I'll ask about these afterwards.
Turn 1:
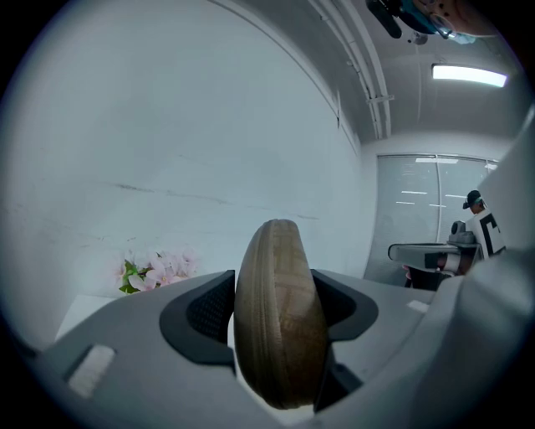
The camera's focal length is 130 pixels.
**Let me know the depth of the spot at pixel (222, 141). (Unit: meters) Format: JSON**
{"value_m": 0.359}

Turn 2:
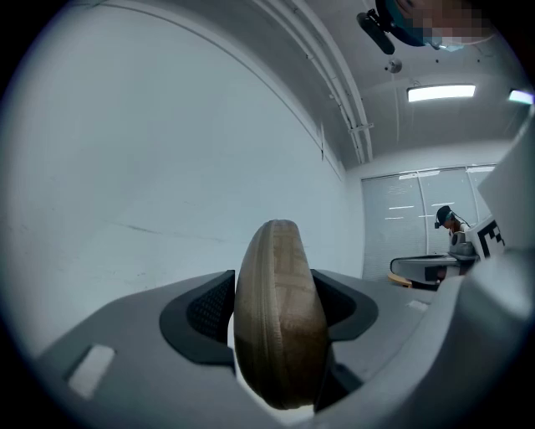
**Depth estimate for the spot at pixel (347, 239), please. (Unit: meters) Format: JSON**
{"value_m": 1.917}

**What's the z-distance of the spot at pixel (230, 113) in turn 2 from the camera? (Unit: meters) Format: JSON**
{"value_m": 0.475}

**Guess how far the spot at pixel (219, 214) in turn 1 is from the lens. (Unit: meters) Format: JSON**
{"value_m": 0.385}

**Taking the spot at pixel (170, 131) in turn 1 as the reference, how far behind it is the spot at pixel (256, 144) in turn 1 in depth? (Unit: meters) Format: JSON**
{"value_m": 0.192}

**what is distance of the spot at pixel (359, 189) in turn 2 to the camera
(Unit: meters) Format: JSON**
{"value_m": 1.941}

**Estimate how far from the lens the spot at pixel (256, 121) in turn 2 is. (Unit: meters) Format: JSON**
{"value_m": 0.590}

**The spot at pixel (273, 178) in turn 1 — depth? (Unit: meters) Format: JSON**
{"value_m": 0.519}

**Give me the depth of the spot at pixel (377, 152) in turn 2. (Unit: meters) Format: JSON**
{"value_m": 1.771}

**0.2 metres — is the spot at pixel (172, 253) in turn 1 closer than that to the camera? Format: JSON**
{"value": false}

